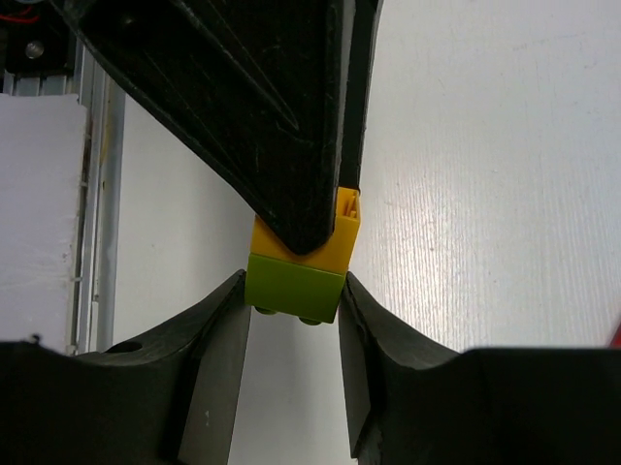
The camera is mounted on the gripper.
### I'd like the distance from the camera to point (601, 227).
31.9cm

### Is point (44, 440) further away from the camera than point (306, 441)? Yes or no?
no

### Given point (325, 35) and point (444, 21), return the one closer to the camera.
point (325, 35)

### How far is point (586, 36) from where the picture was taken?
34.1cm

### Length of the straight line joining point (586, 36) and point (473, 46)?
9.8cm

